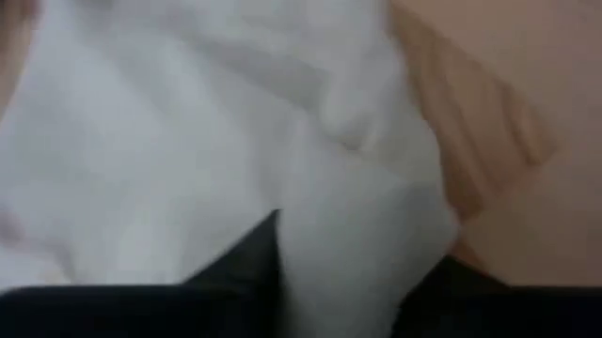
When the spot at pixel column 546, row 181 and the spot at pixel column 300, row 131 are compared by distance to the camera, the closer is the spot at pixel column 546, row 181.
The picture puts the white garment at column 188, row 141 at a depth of 17.1 centimeters.
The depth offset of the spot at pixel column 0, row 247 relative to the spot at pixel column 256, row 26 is 8.5 centimeters.
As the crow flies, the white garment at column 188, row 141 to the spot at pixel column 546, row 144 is 16.1 centimeters.
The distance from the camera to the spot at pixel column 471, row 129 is 10.5 centimeters.
